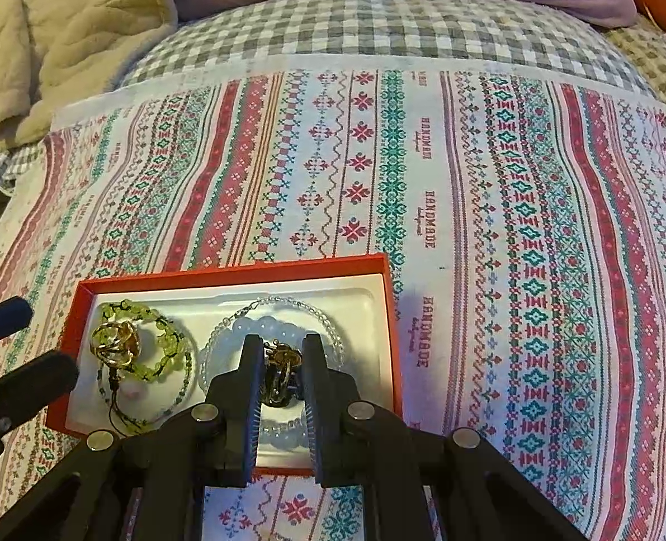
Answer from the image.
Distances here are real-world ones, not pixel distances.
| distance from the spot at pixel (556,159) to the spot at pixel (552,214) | 2 inches |
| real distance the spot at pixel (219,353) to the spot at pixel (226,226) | 5 inches |
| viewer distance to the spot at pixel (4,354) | 9 inches |
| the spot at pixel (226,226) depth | 10 inches |
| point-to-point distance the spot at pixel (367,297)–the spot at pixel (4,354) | 14 inches |
